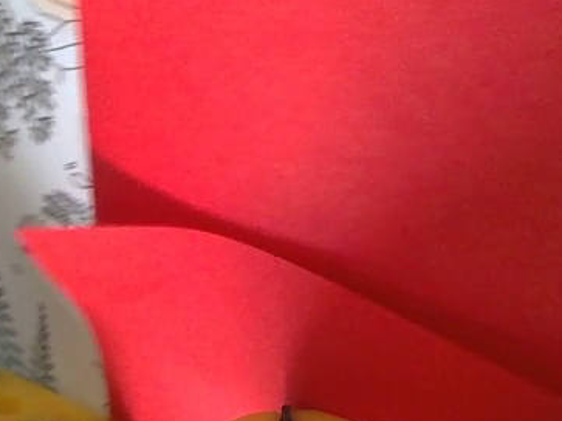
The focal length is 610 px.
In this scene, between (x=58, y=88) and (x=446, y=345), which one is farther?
(x=58, y=88)

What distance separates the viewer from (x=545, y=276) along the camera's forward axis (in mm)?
65

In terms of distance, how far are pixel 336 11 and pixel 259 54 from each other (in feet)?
0.042

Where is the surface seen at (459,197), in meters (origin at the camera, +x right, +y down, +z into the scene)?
(0.020, -0.001, 0.068)

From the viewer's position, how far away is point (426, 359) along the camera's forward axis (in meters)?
0.076

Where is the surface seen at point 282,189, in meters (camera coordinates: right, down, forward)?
(0.000, -0.003, 0.083)

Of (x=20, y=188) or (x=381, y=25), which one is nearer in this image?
(x=381, y=25)

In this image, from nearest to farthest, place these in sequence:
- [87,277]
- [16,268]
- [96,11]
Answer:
1. [96,11]
2. [87,277]
3. [16,268]

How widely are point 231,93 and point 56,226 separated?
58 millimetres

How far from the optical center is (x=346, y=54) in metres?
0.071

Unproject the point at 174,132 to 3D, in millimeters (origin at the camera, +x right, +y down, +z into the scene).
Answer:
(-16, -12, 92)

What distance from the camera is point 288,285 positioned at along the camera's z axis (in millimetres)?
86

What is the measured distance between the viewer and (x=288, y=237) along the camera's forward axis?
84 millimetres

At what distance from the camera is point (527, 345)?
6.8cm

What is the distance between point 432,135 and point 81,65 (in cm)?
6.3

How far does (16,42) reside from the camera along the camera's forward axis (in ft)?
0.365

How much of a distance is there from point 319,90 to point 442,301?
0.030 m

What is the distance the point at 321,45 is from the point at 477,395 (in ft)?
0.152

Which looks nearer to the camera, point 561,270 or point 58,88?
point 561,270

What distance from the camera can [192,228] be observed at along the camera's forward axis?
9.5 centimetres

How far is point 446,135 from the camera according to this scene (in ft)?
0.219

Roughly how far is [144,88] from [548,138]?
59 millimetres

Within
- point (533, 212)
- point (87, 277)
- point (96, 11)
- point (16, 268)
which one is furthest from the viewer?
point (16, 268)
